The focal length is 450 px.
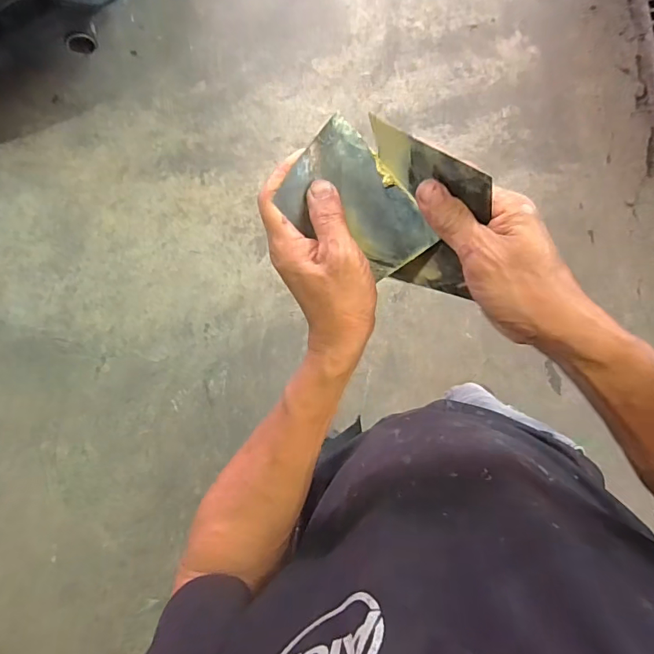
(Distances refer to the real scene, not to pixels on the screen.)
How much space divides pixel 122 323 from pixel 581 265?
4.918ft

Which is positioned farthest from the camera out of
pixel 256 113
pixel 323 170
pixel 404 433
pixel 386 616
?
pixel 256 113

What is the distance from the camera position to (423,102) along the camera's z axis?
1.533 m

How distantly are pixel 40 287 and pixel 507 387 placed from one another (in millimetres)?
1584

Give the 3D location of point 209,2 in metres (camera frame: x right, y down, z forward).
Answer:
(-0.436, -1.209, 1.675)

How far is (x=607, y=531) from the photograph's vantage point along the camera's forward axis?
1.013 ft

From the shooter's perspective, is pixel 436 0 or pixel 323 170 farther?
pixel 436 0

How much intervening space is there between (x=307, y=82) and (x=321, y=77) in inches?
2.01

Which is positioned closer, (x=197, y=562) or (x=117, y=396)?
(x=197, y=562)

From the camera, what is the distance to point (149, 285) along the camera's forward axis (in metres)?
1.536

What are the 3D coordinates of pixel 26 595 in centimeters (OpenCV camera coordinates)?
(-95.3, 85.4, 143.0)

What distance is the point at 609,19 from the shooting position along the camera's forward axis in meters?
1.489

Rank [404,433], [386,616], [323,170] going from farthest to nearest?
[404,433]
[323,170]
[386,616]

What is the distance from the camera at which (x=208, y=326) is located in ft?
4.864

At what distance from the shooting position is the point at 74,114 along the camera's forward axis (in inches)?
67.85

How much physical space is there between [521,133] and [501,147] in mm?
71

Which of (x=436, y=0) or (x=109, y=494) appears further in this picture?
(x=436, y=0)

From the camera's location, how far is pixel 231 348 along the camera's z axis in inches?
57.31

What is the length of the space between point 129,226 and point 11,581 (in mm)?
1215

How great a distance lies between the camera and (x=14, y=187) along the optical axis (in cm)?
169.4

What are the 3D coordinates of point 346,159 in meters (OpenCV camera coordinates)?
(0.015, -0.128, 0.343)

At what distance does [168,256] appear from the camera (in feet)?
5.017

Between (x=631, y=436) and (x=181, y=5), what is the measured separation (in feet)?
6.614
